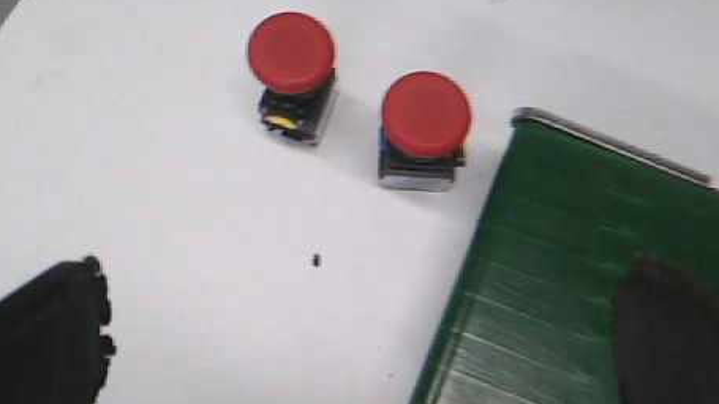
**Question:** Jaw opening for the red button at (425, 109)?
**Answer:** 3.6 centimeters.

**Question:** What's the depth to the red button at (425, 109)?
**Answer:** 31.9 centimeters.

